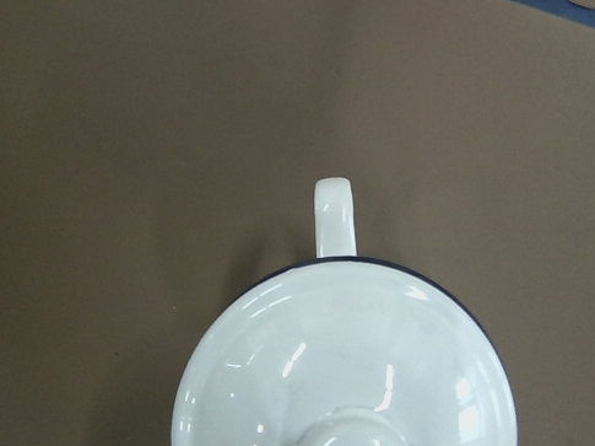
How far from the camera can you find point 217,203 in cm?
29.0

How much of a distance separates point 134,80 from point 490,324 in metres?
0.22

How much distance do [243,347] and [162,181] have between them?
0.13 metres

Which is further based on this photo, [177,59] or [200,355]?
[177,59]

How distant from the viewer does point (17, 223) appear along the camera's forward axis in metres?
0.29

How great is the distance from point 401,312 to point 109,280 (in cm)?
17.0

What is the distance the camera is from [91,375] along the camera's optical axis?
295 millimetres

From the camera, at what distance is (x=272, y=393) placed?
0.18 metres

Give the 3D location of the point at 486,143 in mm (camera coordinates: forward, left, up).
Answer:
(280, -94, 40)

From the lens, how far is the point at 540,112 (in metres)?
0.28

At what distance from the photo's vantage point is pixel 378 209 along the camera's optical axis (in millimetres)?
284

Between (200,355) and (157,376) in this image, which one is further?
(157,376)

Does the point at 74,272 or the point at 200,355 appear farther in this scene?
the point at 74,272

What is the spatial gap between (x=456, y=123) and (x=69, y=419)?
24.7cm

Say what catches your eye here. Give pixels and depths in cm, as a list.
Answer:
- lid (345, 397): 17.6 cm

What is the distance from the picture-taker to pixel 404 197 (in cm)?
28.3

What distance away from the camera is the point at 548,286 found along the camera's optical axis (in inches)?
11.02

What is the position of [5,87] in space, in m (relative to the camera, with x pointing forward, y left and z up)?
(0.295, 0.149, 0.069)
